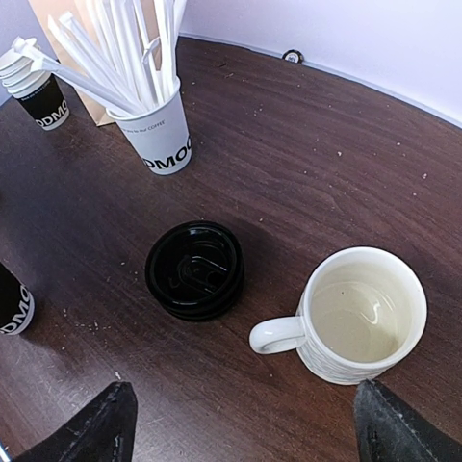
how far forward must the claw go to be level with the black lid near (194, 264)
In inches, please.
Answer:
Around 8.0 in to go.
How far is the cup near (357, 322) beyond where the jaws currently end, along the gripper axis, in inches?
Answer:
6.2 in forward.
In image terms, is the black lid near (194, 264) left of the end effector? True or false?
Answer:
True.
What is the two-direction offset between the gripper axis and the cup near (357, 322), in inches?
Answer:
Shift 4.1 in right and 4.0 in down.
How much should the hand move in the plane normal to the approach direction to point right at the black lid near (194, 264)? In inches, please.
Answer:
It's 1.7 in left and 2.6 in down.
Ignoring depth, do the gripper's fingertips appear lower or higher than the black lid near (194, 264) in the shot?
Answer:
In the shot, the gripper's fingertips appear lower than the black lid near (194, 264).
